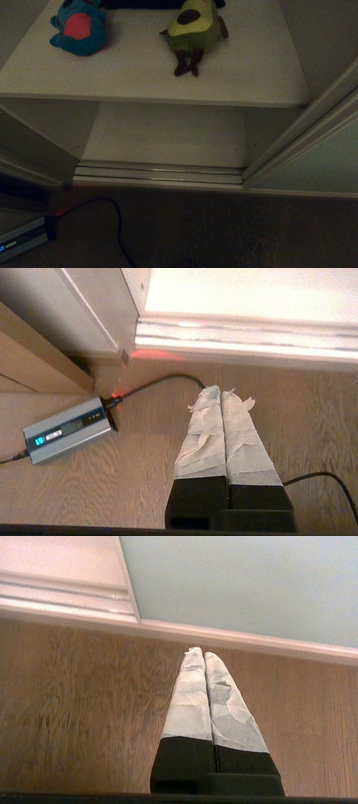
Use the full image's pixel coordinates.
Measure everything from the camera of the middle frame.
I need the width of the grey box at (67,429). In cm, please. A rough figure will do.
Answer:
I'd say 10 cm.
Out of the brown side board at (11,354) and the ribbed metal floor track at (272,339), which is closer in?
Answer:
It looks like the brown side board is nearer.
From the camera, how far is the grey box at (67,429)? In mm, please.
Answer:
It's 635 mm away.
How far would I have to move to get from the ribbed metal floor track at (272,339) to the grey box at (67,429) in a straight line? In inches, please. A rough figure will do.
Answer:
About 24 in, straight-line.
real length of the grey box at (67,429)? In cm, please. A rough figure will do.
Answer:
It's about 23 cm long.
